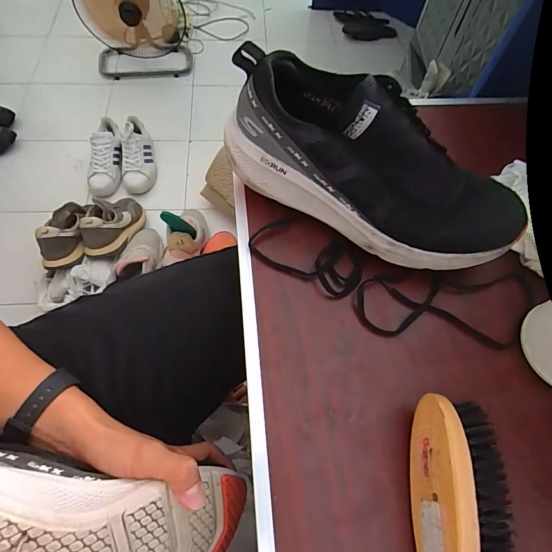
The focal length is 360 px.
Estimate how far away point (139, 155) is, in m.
1.093
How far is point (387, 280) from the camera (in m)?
0.319
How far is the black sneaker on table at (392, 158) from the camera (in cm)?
31.9
